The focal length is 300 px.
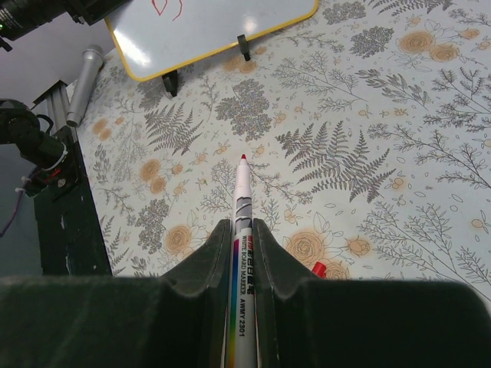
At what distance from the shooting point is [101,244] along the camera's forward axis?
45.6 centimetres

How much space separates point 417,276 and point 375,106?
8.25 inches

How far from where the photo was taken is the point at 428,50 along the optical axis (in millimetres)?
381

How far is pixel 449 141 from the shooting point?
318mm

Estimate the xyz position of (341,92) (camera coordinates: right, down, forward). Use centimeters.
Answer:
(13.0, -12.9, 40.6)

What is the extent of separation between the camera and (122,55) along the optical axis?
52.6 cm

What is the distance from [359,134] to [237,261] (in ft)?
0.98

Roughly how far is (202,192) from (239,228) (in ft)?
0.97

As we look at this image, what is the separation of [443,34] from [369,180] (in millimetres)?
228

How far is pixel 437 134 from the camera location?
0.33 m

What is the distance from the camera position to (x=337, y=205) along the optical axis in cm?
33.5

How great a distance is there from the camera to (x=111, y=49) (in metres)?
0.80

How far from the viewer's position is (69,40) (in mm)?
741

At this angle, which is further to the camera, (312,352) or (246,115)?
(246,115)

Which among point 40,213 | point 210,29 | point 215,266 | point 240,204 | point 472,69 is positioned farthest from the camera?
point 40,213

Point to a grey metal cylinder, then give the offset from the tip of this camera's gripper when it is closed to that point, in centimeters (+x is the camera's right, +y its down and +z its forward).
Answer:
[82,73], offset (-37.6, -28.4, 54.3)

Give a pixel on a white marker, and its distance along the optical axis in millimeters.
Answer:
(243, 253), 119 millimeters

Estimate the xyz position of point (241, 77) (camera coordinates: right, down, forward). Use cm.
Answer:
(-0.8, -18.4, 50.5)

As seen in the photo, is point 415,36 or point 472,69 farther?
point 415,36
